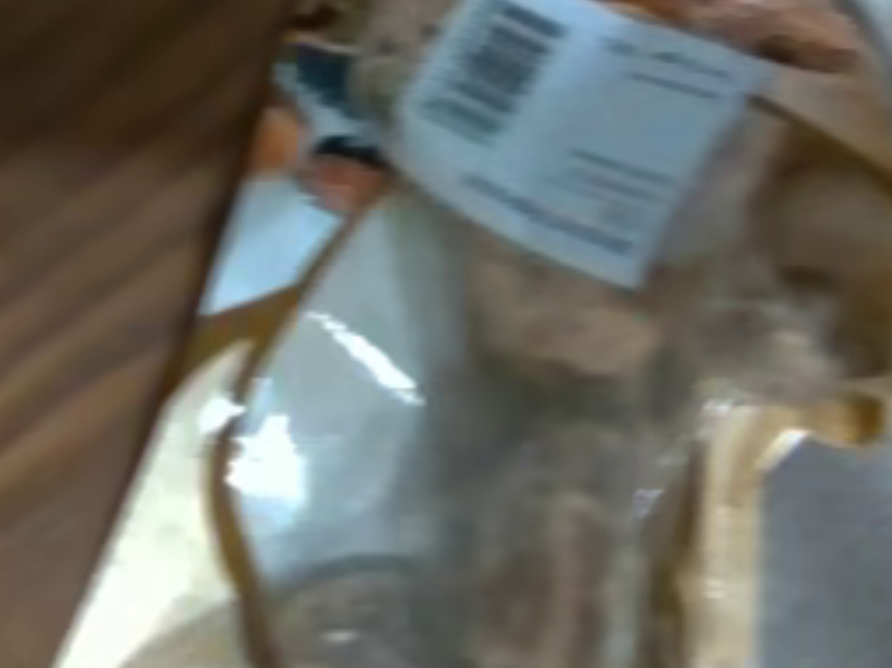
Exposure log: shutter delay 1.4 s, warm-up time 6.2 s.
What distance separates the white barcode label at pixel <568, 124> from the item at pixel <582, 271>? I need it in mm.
~24 mm
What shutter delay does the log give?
The log gives a shutter delay of 1.4 s.
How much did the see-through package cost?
I can't tell its price from this photo.
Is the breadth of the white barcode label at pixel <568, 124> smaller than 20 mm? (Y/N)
N
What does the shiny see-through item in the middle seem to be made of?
Clear plastic
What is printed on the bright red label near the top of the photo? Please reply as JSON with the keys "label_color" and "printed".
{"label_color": "white, not bright red", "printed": "a barcode and some blurry lines of dark text"}
